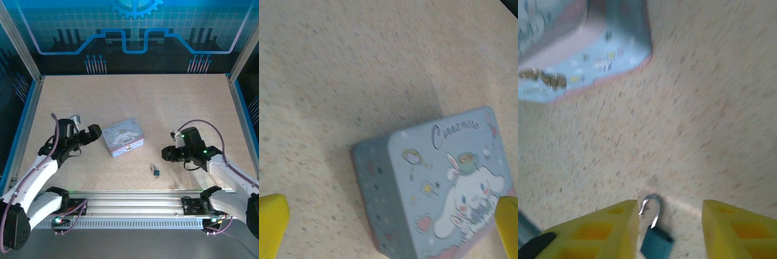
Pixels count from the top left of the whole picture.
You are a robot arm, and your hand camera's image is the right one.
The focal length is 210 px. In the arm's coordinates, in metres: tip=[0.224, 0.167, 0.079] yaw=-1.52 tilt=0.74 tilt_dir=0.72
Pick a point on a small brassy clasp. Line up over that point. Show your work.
Small brassy clasp: pixel (545, 78)
Going straight down, the gripper lands at: (718, 186)
Gap right in the picture ≈ -0.137 m
Gap up in the picture ≈ 0.091 m
Picture right, in the arm's axes = (cos(yaw), sin(yaw)) = (cos(-1.52), sin(-1.52)) = (0.051, -0.999)
Picture up, in the arm's axes = (-sin(yaw), cos(yaw)) = (0.999, 0.051)
Move = gap right * picture right + gap up * picture up = -0.137 * (0.051, -0.999) + 0.091 * (0.999, 0.051) = (0.084, 0.142) m
Target = tip + move = (0.224, 0.167) + (0.084, 0.142) = (0.308, 0.309) m
Length of the move = sqrt(0.084^2 + 0.142^2) = 0.165 m
Lined up to begin with (within 0.02 m)? 0.165 >= 0.02, so no
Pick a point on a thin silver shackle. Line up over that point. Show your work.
Thin silver shackle: pixel (647, 207)
Going straight down, the gripper lands at: (718, 186)
Gap right in the picture ≈ -0.064 m
Gap up in the picture ≈ -0.023 m
Picture right, in the arm's axes = (cos(yaw), sin(yaw)) = (cos(-1.52), sin(-1.52)) = (0.051, -0.999)
Picture up, in the arm's axes = (-sin(yaw), cos(yaw)) = (0.999, 0.051)
Move = gap right * picture right + gap up * picture up = -0.064 * (0.051, -0.999) + (-0.023) * (0.999, 0.051) = (-0.026, 0.063) m
Target = tip + move = (0.224, 0.167) + (-0.026, 0.063) = (0.198, 0.230) m
Length of the move = sqrt((-0.026)^2 + 0.063^2) = 0.068 m
Lined up to begin with (within 0.02 m)? 0.068 >= 0.02, so no
